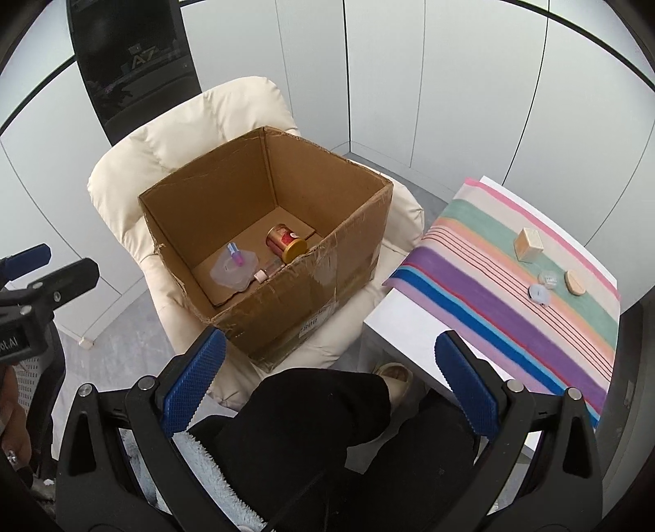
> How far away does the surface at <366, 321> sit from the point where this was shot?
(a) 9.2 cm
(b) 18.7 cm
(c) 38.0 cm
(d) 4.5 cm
(c)
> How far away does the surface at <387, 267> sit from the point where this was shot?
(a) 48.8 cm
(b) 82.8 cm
(a)
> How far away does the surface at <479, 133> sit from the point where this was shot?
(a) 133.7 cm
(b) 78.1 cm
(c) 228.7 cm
(b)
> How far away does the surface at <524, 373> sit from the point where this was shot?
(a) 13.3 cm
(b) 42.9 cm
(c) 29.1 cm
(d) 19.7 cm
(c)
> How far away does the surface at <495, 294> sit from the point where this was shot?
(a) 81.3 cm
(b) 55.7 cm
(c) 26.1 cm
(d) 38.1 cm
(d)
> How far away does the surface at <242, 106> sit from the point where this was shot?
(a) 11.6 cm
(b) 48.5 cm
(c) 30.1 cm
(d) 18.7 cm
(b)
